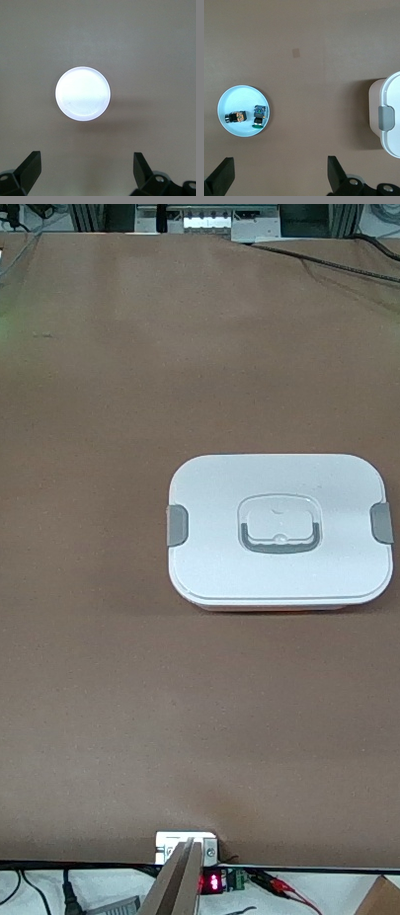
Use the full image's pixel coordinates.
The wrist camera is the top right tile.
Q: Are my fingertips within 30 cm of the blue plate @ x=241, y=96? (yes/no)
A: No.
